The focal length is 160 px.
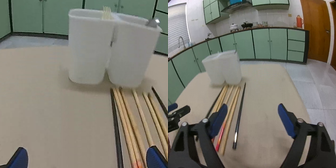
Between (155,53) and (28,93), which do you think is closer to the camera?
(28,93)

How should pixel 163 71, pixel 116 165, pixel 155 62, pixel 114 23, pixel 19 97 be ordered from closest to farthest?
pixel 116 165 → pixel 114 23 → pixel 19 97 → pixel 163 71 → pixel 155 62

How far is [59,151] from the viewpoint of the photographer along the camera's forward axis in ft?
0.615

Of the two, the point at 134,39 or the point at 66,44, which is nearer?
the point at 134,39

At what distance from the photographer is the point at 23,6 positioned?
1.770 m

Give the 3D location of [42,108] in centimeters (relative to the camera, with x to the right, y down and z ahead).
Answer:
(-6.4, 3.7, 24.6)

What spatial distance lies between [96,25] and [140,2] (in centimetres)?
156.3

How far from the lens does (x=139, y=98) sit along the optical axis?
0.285 meters

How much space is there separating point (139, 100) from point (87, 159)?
151 millimetres

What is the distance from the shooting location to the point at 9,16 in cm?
185.8

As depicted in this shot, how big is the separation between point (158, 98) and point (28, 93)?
23.8cm

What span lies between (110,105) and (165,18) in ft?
5.417

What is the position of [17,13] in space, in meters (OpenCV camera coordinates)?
(-0.839, -0.920, 1.840)

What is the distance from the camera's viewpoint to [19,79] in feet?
0.994

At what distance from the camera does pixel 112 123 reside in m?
0.230

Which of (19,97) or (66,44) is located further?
(66,44)

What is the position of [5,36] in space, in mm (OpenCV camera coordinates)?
(-1018, -650, 1905)

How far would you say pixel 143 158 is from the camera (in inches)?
7.16

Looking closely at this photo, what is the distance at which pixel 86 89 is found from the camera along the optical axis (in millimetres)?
291

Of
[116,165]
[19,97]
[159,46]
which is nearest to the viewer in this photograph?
[116,165]

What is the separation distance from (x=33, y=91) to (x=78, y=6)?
163.4 cm

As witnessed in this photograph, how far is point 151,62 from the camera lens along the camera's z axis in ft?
1.345

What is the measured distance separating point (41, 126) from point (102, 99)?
0.361ft
